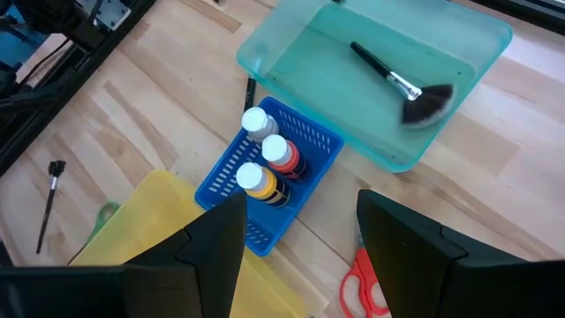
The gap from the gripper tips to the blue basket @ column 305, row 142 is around 26.8 centimeters.
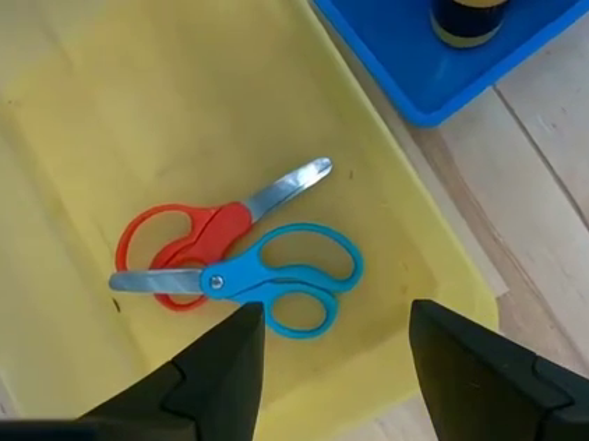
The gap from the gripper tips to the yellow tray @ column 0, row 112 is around 26.2 centimeters.
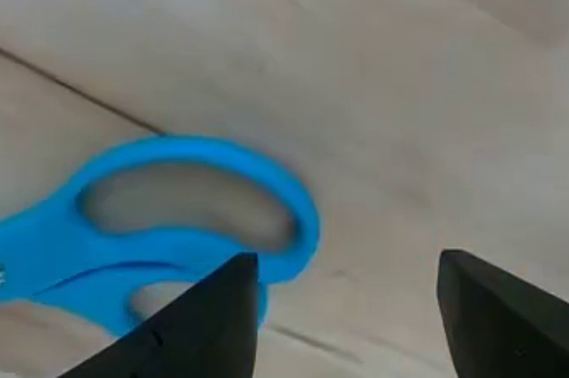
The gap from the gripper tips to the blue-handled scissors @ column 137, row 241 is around 5.1 centimeters.
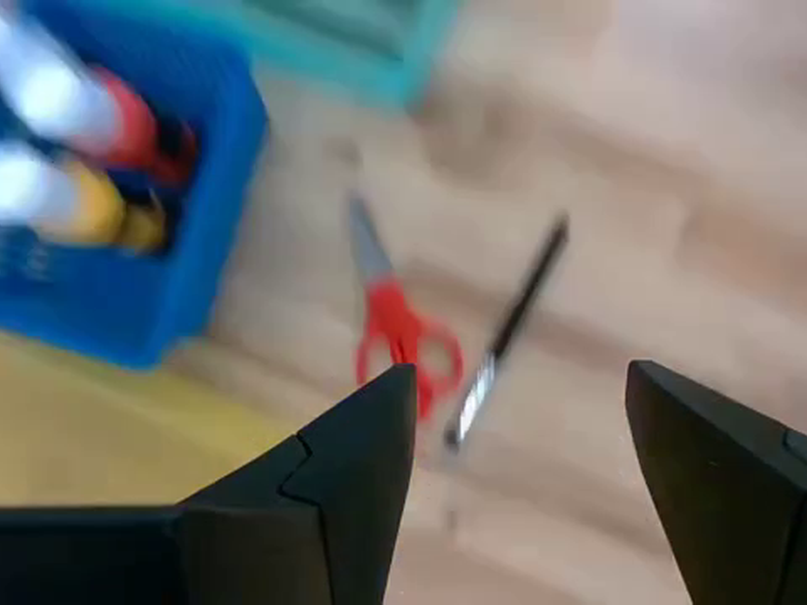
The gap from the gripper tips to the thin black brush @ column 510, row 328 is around 17.9 centimeters.
